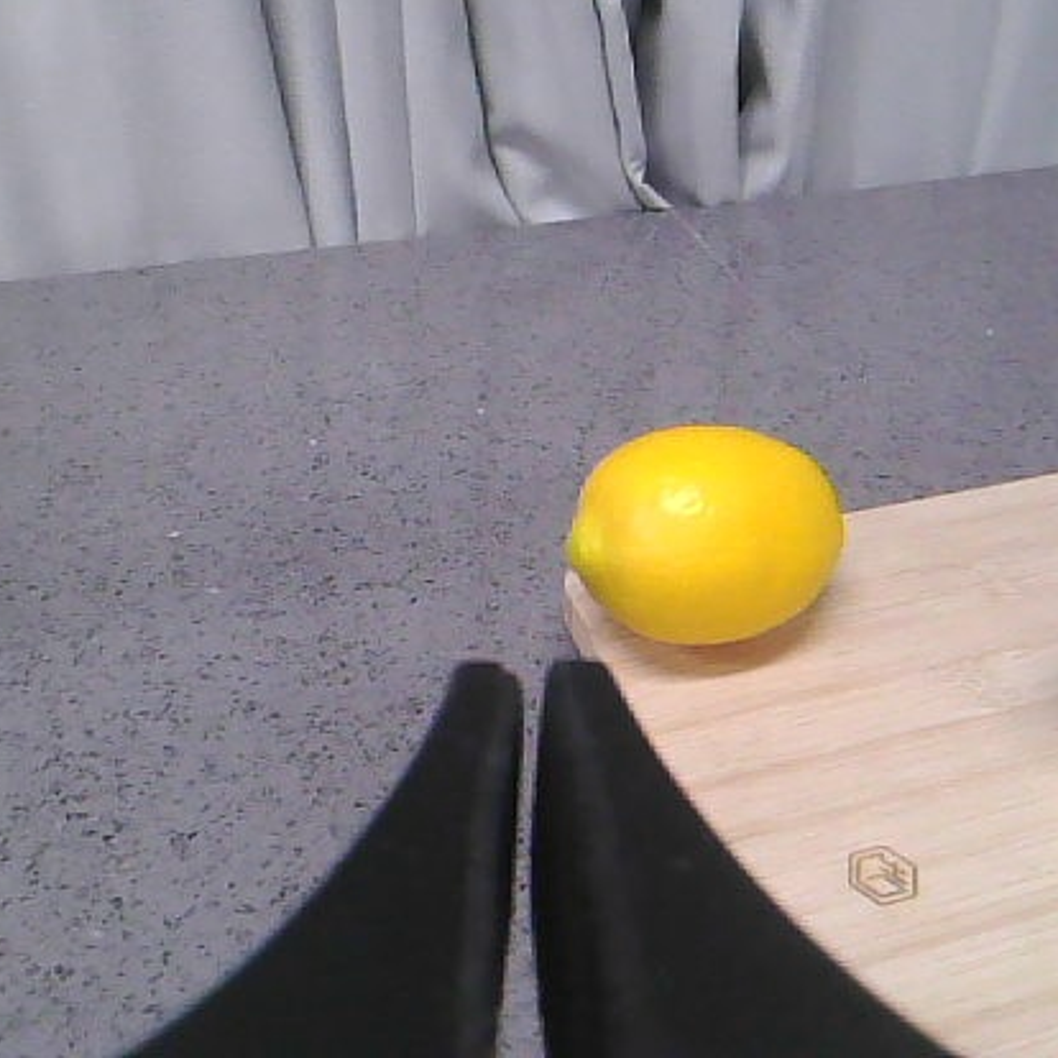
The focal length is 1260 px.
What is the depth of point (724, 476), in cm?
35.2
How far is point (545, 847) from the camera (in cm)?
10.1
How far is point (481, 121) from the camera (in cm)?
69.1
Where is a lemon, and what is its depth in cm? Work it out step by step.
Location: (704, 540)
Endpoints: (571, 534), (844, 534)
Size in pixels = 844 - 571 = 273 px
True size ≈ 8.0 cm
Depth = focal length * true size / size in pixels = 1260 * 8.0 / 273 = 36.9 cm
